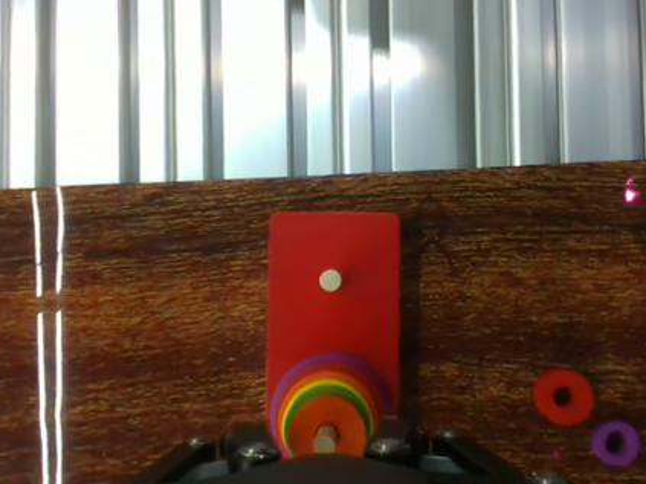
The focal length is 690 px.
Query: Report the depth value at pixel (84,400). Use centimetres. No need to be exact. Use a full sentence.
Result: The estimated depth of pixel (84,400) from the camera is 32 cm.
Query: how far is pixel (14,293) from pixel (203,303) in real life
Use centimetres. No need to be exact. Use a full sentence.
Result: The actual distance between pixel (203,303) and pixel (14,293) is close to 9 cm.
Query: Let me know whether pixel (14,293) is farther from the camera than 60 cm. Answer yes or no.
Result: No.
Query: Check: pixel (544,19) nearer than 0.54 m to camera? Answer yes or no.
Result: Yes.
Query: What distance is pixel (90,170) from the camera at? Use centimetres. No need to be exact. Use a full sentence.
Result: The z-distance from the camera to pixel (90,170) is 33 cm.
